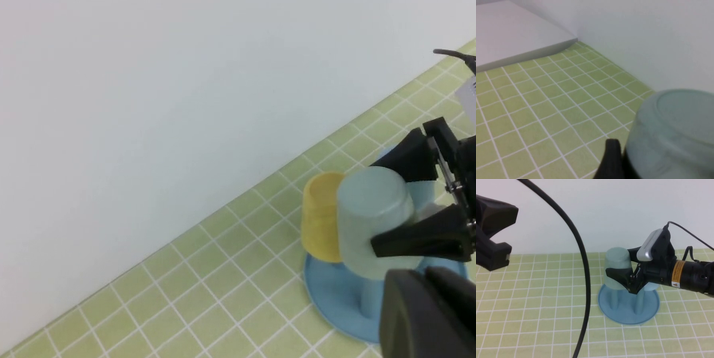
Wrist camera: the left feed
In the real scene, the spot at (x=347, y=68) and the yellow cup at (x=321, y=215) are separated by 247 millimetres, point to point.
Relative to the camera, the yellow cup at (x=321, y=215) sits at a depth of 491 millimetres.
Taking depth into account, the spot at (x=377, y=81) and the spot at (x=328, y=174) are 259 millimetres apart.
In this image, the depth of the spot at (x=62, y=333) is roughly 587 millimetres.
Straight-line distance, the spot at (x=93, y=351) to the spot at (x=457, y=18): 684 millimetres.
